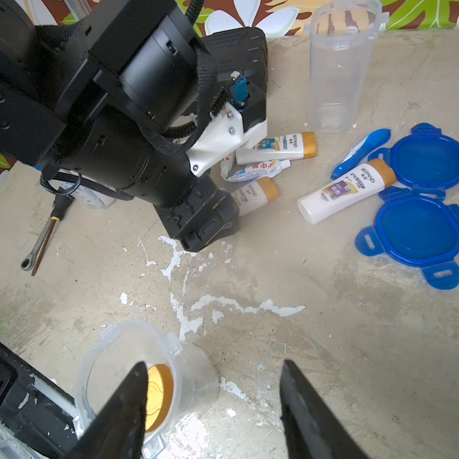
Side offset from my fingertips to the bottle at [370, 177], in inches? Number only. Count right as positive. +7.8
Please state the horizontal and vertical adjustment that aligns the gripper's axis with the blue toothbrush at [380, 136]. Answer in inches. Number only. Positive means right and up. [+9.2, +1.4]
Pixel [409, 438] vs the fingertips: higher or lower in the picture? lower
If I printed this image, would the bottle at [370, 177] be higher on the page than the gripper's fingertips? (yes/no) yes
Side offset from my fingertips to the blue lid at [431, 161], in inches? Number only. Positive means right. +11.1
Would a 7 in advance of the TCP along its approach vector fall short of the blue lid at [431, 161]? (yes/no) yes
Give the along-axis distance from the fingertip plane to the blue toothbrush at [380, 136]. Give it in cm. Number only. 31.6
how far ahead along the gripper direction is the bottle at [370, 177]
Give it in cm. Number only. 25.9
